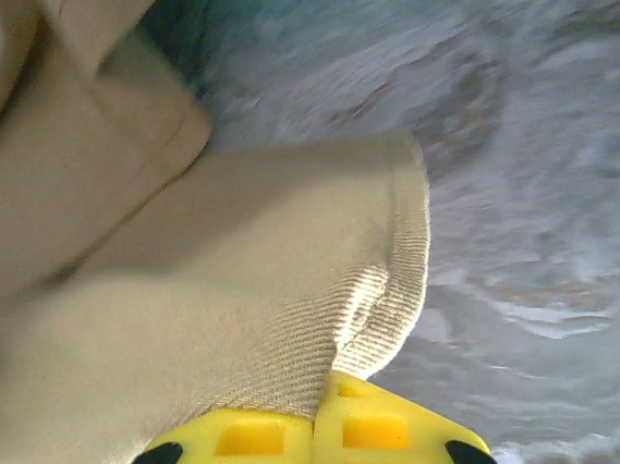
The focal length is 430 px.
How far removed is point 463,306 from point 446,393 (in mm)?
52

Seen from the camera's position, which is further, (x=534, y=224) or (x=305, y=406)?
(x=534, y=224)

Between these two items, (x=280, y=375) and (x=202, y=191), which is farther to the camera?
(x=202, y=191)

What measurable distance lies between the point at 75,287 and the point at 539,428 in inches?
11.32

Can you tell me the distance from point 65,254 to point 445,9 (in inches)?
11.96

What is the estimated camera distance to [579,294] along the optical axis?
9.72 inches

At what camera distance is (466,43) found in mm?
274

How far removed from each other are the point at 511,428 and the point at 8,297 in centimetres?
33.3

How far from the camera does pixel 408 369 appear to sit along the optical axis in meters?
0.254

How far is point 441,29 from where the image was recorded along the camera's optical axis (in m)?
0.278

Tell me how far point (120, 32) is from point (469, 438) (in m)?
0.200

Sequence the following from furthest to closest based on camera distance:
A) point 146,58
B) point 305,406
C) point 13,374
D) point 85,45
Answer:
point 146,58 > point 13,374 > point 85,45 > point 305,406

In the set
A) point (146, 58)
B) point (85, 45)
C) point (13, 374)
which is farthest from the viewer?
point (146, 58)

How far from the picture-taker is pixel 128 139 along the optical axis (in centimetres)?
29.0

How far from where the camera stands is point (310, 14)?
0.292 m

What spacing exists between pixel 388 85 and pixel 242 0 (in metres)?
0.122

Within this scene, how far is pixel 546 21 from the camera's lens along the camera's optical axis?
0.269 meters

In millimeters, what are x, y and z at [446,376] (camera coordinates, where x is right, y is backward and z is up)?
(81, -251, -86)

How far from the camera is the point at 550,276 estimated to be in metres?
0.250

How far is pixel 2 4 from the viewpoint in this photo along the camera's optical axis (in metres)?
0.299

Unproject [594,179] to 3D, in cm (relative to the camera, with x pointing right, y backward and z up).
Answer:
(17.0, -25.4, 3.2)

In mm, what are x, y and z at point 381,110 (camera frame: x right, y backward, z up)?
(47, -276, 79)
